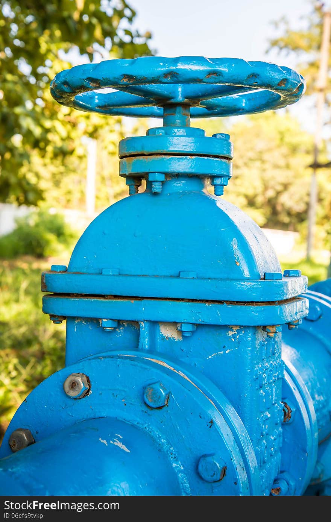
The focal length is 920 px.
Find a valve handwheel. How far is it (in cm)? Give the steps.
Location: (178, 85)
Edges: (50, 87), (303, 85)
Size in the image = √((303 - 50)² + (87 - 85)²) = 253 px
Physical size ≈ 35.4 cm
Distance from the camera = focal length × physical size / size in the image = 920 × 35.4 / 253 = 128.7 cm
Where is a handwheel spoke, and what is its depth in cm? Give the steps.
Location: (239, 104)
Edges: (191, 111), (285, 100)
Size in the image = √((285 - 191)² + (111 - 100)²) = 95 px
Physical size ≈ 13.9 cm
Distance from the camera = focal length × physical size / size in the image = 920 × 13.9 / 95 = 134.6 cm
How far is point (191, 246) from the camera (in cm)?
128.0
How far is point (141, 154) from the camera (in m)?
1.301
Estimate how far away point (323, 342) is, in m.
1.394
